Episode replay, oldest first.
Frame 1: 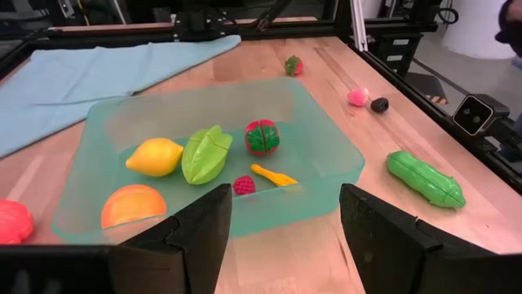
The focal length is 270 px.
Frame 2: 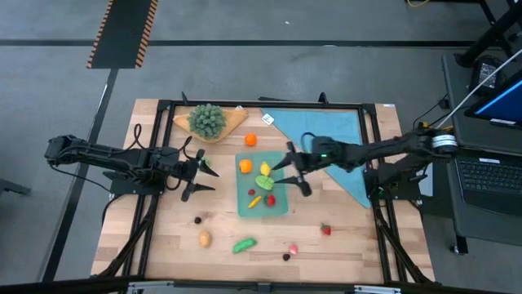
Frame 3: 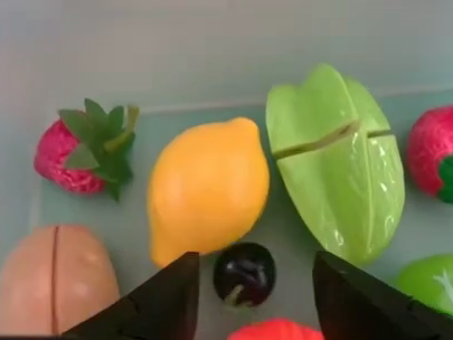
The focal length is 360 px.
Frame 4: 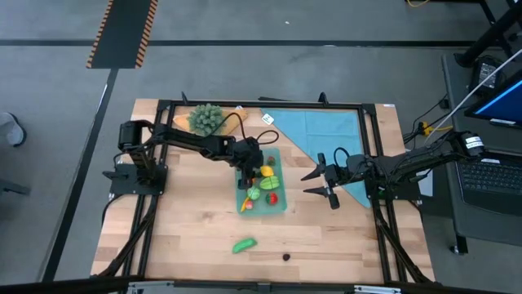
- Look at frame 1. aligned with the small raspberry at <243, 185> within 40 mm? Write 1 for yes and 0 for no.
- 0
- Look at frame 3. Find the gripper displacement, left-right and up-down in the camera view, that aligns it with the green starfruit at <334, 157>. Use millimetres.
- 29 mm to the right and 27 mm up to line up with the green starfruit at <334, 157>.
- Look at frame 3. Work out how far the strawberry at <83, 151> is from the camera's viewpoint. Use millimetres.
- 132 mm.
